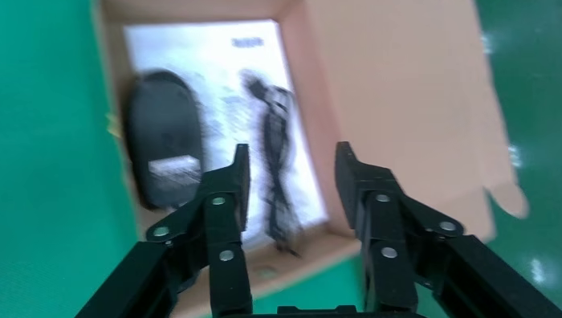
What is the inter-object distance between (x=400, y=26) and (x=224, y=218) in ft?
1.081

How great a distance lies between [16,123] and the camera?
0.821 feet

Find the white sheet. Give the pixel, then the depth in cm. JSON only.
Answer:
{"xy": [212, 49], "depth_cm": 32.3}

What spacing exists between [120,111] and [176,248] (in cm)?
20.0

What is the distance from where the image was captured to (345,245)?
30.9cm

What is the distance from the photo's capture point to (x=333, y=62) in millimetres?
322

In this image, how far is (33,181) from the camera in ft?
0.824

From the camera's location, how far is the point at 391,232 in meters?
0.106

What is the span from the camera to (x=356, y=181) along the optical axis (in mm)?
133

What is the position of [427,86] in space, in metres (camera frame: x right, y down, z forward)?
(0.155, -0.077, 0.372)

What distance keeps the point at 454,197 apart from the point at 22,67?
0.410m

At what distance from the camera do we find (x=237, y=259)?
96 mm

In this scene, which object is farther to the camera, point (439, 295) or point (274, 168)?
point (274, 168)

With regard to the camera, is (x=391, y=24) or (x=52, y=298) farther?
(x=391, y=24)

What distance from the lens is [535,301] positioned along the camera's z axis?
84 millimetres

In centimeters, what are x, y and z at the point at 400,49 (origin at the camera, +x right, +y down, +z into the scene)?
(12.3, -11.3, 36.0)

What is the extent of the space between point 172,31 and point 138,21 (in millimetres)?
29
